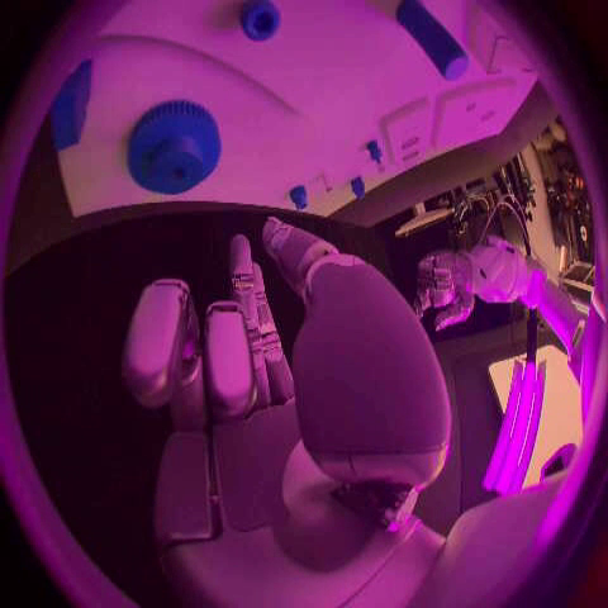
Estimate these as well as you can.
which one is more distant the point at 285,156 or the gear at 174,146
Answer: I'd go with the point at 285,156.
